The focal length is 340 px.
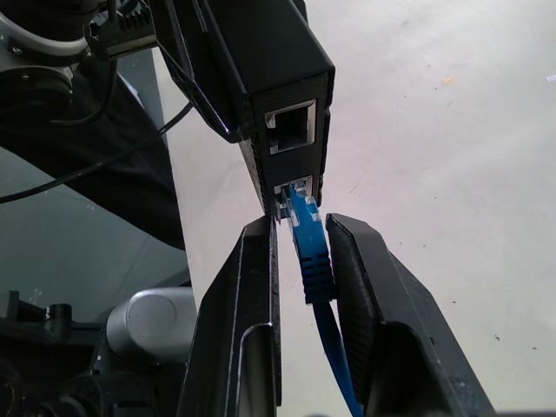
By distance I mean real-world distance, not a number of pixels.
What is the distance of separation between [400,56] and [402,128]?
0.07m

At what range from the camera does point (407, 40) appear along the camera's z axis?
285mm

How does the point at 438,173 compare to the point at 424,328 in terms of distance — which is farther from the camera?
the point at 438,173

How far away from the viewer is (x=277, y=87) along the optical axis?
0.08m

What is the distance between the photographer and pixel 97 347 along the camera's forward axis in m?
0.41

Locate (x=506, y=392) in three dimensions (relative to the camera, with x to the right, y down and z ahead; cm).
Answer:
(11.0, 8.7, 16.0)

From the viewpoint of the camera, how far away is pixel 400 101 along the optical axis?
0.26 meters

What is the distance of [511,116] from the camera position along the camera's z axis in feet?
0.73

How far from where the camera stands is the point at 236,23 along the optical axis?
83 millimetres

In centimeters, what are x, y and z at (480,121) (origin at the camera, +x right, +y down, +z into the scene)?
(14.0, -5.9, 22.9)

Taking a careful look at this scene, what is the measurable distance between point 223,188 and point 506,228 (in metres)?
0.20

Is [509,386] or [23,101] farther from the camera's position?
[23,101]

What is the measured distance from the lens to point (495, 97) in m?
0.23

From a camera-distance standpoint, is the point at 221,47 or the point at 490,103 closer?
the point at 221,47

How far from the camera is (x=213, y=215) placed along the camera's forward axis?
0.899 feet

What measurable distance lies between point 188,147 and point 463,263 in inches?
9.72

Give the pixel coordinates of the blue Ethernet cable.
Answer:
(314, 270)

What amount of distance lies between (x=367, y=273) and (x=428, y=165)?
7.40 inches
